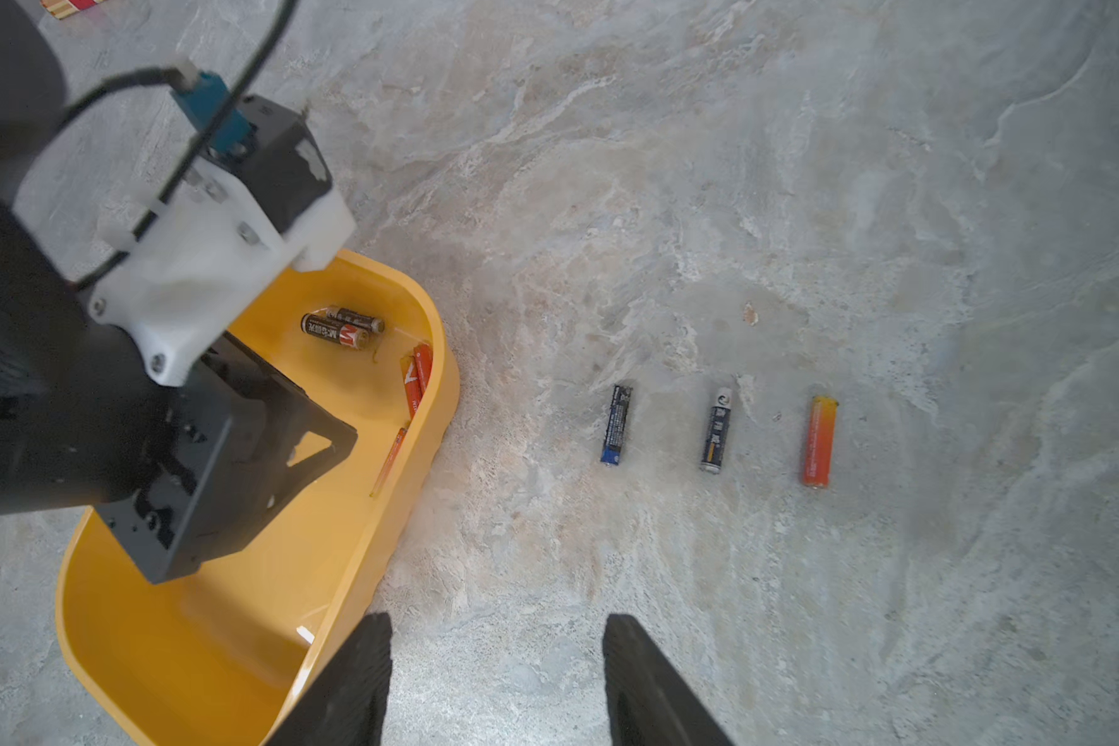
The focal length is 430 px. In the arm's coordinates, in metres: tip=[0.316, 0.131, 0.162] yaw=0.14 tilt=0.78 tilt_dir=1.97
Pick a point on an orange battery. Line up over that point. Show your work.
Orange battery: at (815, 475)
Where the gripper would land: (565, 565)
Gap right in the picture ≈ 0.126 m
Gap up in the picture ≈ 0.043 m
Picture right, in the arm's axes = (cos(yaw), sin(yaw)) = (cos(0.14), sin(0.14)) = (0.990, 0.140)
Picture up, in the arm's axes = (-sin(yaw), cos(yaw)) = (-0.140, 0.990)
Move = gap right × picture right + gap up × picture up = 0.126 × (0.990, 0.140) + 0.043 × (-0.140, 0.990) = (0.119, 0.060) m
Goal = tip + move = (0.316, 0.131) + (0.119, 0.060) = (0.435, 0.191) m
Length of the move = √(0.119² + 0.060²) = 0.133 m
Lined up before the move (within 0.02 m)? 0.133 ≥ 0.02, so no
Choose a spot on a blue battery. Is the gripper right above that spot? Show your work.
Blue battery: at (613, 444)
Where the gripper would land: (565, 565)
Gap right in the picture ≈ 0.030 m
Gap up in the picture ≈ 0.060 m
Picture right, in the arm's axes = (cos(yaw), sin(yaw)) = (cos(0.14), sin(0.14)) = (0.990, 0.140)
Picture up, in the arm's axes = (-sin(yaw), cos(yaw)) = (-0.140, 0.990)
Move = gap right × picture right + gap up × picture up = 0.030 × (0.990, 0.140) + 0.060 × (-0.140, 0.990) = (0.021, 0.064) m
Goal = tip + move = (0.316, 0.131) + (0.021, 0.064) = (0.337, 0.195) m
Length of the move = √(0.021² + 0.064²) = 0.067 m
Lined up (within 0.02 m)? 0.067 ≥ 0.02, so no
